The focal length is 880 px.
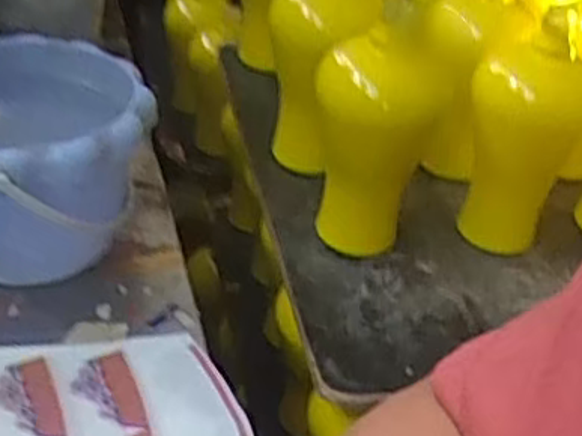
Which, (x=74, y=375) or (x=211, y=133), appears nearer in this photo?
(x=74, y=375)

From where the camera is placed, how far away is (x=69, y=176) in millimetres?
493

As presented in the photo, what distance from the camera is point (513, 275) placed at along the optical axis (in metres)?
0.757

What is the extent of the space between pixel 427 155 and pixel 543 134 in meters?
0.138

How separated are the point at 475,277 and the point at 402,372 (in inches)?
6.06

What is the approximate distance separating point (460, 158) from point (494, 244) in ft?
0.292

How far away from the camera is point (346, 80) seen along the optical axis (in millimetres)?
665

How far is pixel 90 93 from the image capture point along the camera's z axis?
569 millimetres

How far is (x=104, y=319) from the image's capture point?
21.22 inches

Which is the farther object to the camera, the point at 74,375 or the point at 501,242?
the point at 501,242

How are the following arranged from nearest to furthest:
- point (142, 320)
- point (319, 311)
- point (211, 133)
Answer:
point (142, 320), point (319, 311), point (211, 133)

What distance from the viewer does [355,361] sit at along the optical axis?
640 mm

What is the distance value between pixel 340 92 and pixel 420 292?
17.4 cm

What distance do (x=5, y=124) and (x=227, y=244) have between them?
0.693 meters

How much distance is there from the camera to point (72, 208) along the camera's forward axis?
0.505 metres

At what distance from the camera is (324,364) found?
24.67 inches

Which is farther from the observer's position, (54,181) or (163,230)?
(163,230)

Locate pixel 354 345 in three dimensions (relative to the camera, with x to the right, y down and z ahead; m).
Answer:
(0.047, 0.095, 0.657)

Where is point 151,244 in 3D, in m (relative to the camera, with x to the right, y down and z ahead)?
(-0.096, 0.018, 0.602)

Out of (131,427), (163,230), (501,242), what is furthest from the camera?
(501,242)

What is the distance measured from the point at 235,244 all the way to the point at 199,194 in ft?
0.294

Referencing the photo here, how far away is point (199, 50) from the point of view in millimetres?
1287

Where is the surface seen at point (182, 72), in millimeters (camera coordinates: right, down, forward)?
(-174, -233, 1421)
